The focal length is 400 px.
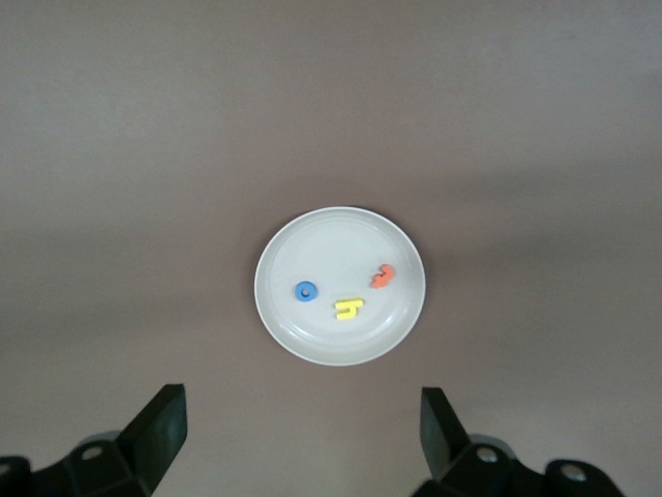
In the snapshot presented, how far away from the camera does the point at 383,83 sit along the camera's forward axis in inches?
16.62

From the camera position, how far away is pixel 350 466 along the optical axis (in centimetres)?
56.7

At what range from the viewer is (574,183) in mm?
457

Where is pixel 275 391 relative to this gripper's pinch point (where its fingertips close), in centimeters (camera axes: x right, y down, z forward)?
(-6.6, 12.8, 36.5)

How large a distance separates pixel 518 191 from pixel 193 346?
43.7 centimetres

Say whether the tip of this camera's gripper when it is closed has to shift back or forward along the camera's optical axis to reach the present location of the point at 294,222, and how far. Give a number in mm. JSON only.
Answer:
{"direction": "forward", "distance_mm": 273}

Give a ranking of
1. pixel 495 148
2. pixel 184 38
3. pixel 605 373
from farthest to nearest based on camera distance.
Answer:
pixel 605 373 > pixel 495 148 > pixel 184 38

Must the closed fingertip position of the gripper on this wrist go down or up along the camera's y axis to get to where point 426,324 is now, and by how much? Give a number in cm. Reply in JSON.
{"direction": "down", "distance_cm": 3.4}

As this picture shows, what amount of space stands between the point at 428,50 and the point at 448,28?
0.093ft

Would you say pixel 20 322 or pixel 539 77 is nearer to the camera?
pixel 539 77

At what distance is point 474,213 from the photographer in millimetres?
465

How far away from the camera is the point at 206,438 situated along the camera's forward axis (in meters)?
0.548

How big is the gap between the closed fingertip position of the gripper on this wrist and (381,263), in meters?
0.323

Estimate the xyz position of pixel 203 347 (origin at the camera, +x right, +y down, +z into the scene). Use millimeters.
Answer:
(-166, 124, 508)

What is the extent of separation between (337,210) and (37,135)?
0.335m

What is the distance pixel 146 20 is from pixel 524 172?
434mm

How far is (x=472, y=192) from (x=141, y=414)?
1.363 feet

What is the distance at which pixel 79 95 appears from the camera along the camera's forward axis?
16.50 inches

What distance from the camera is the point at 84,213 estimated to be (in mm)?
455

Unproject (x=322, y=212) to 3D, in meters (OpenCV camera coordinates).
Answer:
(-0.012, -0.041, 0.443)

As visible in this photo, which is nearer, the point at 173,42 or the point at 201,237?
the point at 173,42

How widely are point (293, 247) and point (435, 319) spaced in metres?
0.200

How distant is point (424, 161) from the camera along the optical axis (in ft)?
1.464

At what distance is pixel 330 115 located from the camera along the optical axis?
1.412ft

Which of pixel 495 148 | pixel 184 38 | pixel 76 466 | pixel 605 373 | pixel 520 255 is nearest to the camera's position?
pixel 76 466

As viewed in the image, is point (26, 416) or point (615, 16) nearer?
point (615, 16)

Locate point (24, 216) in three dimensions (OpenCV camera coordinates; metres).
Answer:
(-0.355, -0.038, 0.455)
